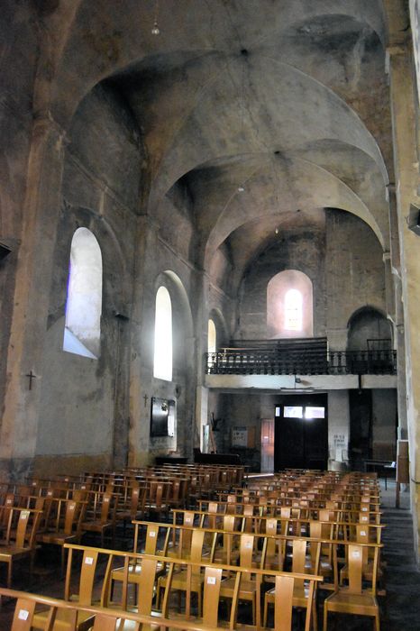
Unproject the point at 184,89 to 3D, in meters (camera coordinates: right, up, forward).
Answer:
(-0.76, 6.67, 15.74)

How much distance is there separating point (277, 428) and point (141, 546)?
1782 centimetres

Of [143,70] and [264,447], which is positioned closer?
[143,70]

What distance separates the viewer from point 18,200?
36.0ft

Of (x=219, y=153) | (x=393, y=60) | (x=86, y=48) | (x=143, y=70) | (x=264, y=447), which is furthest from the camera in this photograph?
(x=264, y=447)

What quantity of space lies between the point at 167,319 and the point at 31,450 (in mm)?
9957

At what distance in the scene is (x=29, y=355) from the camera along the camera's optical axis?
10.6 metres

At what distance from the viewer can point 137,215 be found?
1667 centimetres

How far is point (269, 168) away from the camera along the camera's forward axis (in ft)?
68.1

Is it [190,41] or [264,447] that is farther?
[264,447]

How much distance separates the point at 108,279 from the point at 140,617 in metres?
12.9

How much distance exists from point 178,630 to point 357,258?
21374 mm

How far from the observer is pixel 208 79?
50.6 ft

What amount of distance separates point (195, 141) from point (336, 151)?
5086mm

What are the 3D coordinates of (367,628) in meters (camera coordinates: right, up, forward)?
(1.45, -2.89, 4.92)

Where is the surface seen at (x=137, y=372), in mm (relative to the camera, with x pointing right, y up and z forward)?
(-2133, -1683, 15672)

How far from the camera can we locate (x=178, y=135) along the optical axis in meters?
16.7

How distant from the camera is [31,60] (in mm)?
11539

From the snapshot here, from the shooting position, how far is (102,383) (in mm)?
14391

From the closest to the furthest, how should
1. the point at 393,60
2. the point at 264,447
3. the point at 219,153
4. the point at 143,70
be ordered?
the point at 393,60
the point at 143,70
the point at 219,153
the point at 264,447

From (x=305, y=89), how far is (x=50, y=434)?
11729 mm

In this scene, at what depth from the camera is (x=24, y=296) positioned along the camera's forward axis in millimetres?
10641

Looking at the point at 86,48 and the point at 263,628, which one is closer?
the point at 263,628
